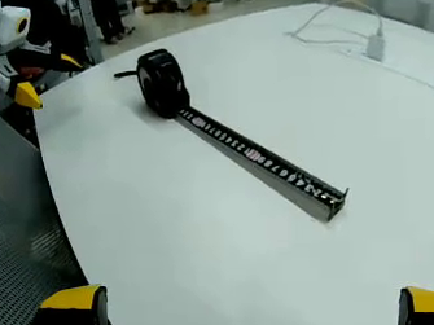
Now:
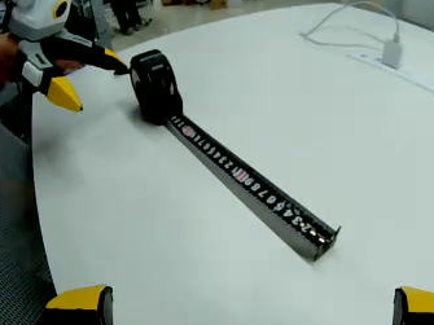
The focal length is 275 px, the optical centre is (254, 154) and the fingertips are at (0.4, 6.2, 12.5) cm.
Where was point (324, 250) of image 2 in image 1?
[336, 210]
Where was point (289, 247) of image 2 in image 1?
[303, 212]
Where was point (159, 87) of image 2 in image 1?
[169, 83]
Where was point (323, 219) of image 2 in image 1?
[331, 185]
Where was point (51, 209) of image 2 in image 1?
[70, 198]
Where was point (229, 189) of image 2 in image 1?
[243, 167]
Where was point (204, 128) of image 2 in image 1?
[213, 118]
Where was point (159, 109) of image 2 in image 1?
[168, 104]
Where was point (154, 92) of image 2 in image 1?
[162, 89]
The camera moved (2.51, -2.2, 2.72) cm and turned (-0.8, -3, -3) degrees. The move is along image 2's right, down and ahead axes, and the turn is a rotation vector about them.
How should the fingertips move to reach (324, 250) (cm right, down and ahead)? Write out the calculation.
Same point in image 1: (336, 210)
Lens distortion: too large to triangulate
Depth ≈ 18.9 cm
Right of the camera ≈ 5.2 cm
Down from the camera ≈ 7.1 cm
Offset = (right, down, depth) - fingertips = (5.2, 7.1, 18.9) - (0.4, 6.2, 12.5) = (4.8, 0.9, 6.4) cm
Would closing now pinch that exact spot? no
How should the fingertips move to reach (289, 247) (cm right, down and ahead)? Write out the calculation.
Same point in image 1: (303, 212)
Lens distortion: too large to triangulate
Depth ≈ 19.3 cm
Right of the camera ≈ 2.6 cm
Down from the camera ≈ 6.9 cm
Offset = (right, down, depth) - fingertips = (2.6, 6.9, 19.3) - (0.4, 6.2, 12.5) = (2.2, 0.7, 6.8) cm
Would closing now pinch that exact spot? no
